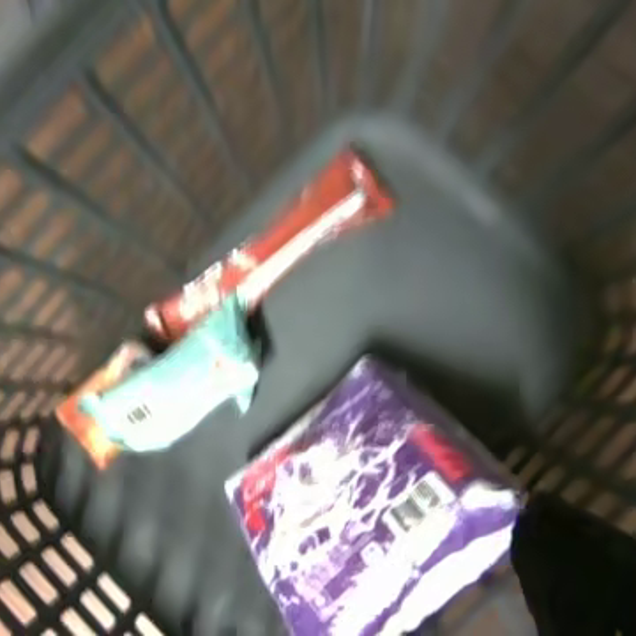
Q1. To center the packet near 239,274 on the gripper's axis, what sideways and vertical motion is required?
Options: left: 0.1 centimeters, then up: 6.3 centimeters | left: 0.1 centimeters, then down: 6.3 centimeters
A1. left: 0.1 centimeters, then down: 6.3 centimeters

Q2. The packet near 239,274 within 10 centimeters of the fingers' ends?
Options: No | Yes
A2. No

